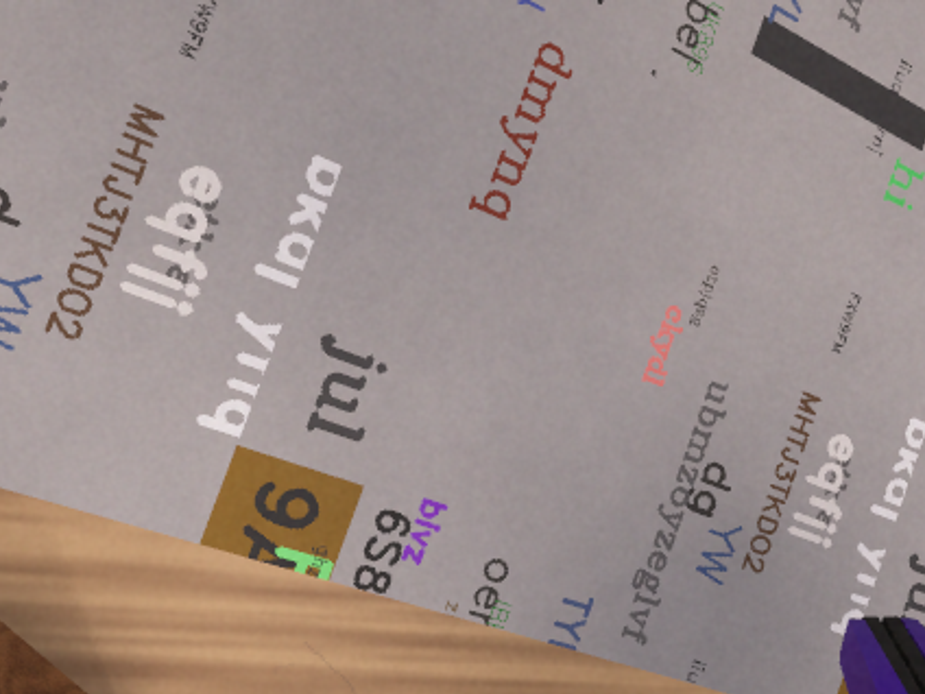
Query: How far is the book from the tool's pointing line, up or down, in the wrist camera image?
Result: Offset is 33 millimeters up.
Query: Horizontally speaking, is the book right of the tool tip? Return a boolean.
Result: false
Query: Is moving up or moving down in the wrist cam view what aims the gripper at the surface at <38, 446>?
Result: I'd say up.
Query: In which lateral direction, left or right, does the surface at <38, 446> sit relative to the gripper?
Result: I'd say left.
